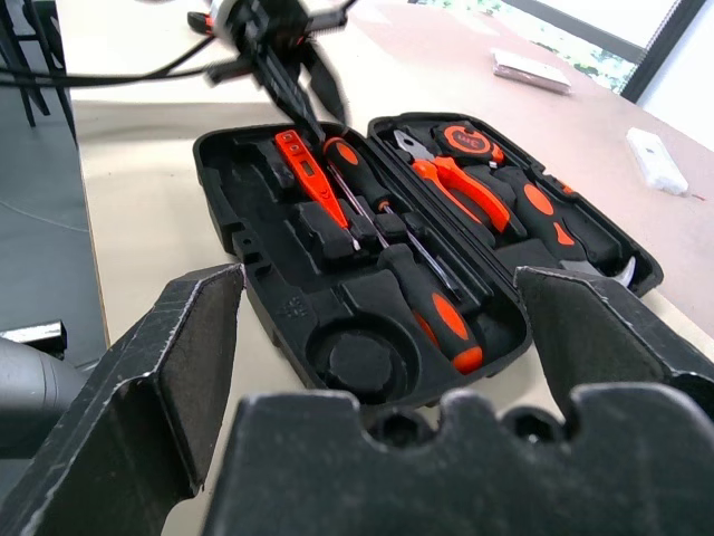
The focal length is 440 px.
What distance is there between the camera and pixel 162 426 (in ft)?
0.20

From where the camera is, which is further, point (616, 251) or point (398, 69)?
point (398, 69)

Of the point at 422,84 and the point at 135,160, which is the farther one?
the point at 422,84

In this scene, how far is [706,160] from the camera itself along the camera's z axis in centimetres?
63.2

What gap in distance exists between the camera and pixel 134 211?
0.980ft

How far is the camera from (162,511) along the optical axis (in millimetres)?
63

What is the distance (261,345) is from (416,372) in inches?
3.41

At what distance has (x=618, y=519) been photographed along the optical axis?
40 mm

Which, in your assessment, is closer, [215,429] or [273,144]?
[215,429]

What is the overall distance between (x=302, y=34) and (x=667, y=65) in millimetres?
707

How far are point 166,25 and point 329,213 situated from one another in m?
0.41

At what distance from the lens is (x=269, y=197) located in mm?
321

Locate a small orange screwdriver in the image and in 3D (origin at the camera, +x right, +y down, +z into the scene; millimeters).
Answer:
(307, 173), at (-32, -68, 322)

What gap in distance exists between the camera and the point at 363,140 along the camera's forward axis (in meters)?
0.36

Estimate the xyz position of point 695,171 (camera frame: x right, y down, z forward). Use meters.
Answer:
(0.467, -0.130, 0.590)

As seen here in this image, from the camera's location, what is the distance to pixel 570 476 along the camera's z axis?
42 millimetres

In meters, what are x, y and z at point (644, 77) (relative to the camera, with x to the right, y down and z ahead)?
(0.522, -0.338, 0.775)

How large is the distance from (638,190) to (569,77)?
405 mm
